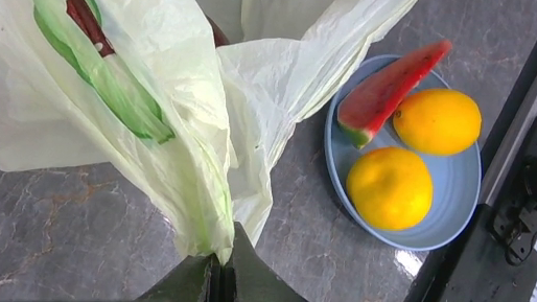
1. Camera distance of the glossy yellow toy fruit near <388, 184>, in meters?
~0.342 meters
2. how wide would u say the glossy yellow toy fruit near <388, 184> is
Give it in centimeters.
~6.7 centimeters
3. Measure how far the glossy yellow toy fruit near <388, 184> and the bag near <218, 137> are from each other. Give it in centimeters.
~24.1 centimeters
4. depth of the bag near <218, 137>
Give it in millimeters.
~145 millimeters
